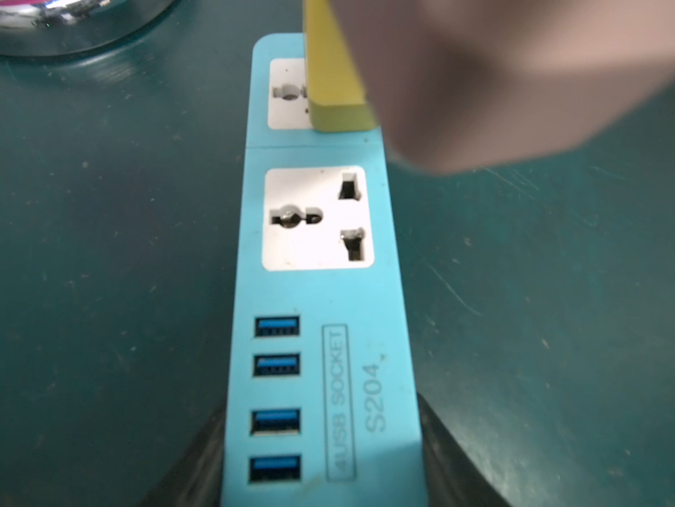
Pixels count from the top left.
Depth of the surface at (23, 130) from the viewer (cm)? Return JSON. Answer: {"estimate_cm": 12}
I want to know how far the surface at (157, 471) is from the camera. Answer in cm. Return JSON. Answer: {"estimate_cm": 9}
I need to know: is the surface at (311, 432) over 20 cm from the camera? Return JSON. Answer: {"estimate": false}
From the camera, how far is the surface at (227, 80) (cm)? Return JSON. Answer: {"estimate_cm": 14}
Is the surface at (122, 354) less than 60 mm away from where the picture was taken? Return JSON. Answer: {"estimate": false}
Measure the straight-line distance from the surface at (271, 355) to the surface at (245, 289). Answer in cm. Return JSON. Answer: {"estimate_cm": 2}
